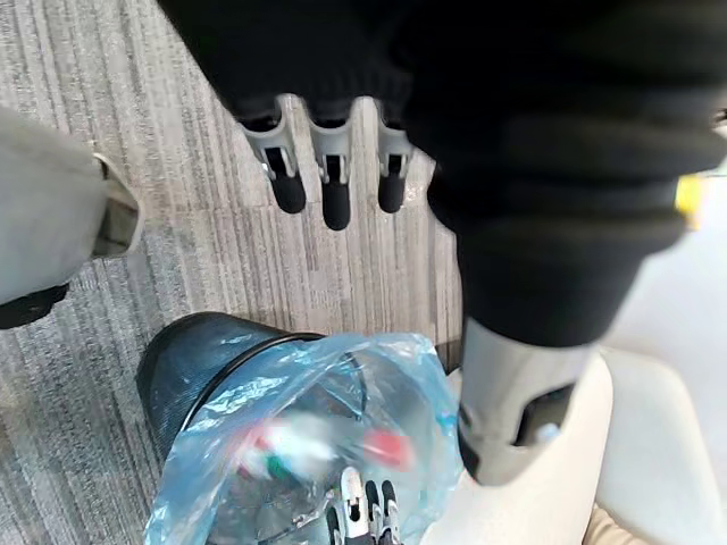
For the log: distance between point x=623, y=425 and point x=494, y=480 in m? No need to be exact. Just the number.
0.91
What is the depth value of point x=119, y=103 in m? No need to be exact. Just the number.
0.40
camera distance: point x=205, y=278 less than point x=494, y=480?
No.
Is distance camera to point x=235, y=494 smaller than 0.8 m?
Yes.
